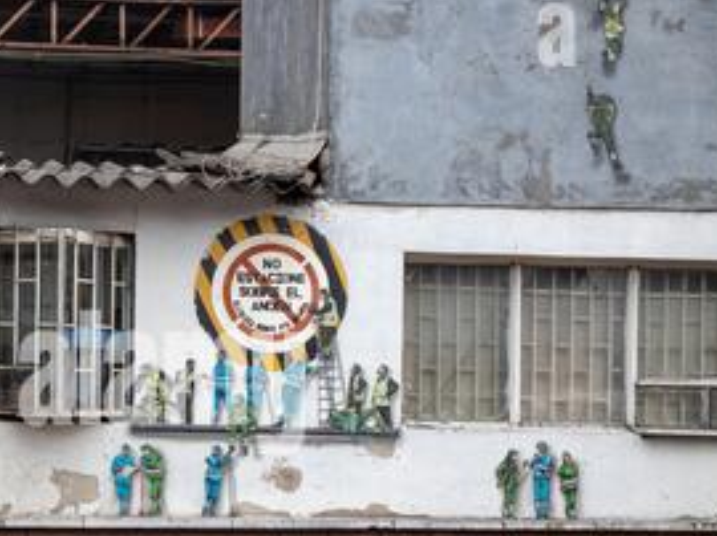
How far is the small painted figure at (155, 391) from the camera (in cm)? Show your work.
Opposite edges: (159, 367), (152, 423)
Real size ≈ 32.5 cm
Size in the image = √((159 − 152)² + (423 − 367)²) = 56 px
Focal length ≈ 1550 px
Depth = focal length × real size / size in the image = 1550 × 32.5 / 56 = 899.6 cm
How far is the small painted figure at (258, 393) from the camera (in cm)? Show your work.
Opposite edges: (256, 356), (256, 424)
Real size ≈ 39.5 cm
Size in the image = 424 − 356 = 68 px
Depth = focal length × real size / size in the image = 1550 × 39.5 / 68 = 900.4 cm
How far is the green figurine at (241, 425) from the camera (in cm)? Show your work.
Opposite edges: (244, 394), (242, 456)
Real size ≈ 36.0 cm
Size in the image = √((244 − 242)² + (456 − 394)²) = 62 px
Depth = focal length × real size / size in the image = 1550 × 36.0 / 62 = 900.0 cm
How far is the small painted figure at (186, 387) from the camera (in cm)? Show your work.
Opposite edges: (187, 358), (186, 425)
Real size ≈ 38.8 cm
Size in the image = √((187 − 186)² + (425 − 358)²) = 67 px
Depth = focal length × real size / size in the image = 1550 × 38.8 / 67 = 897.6 cm
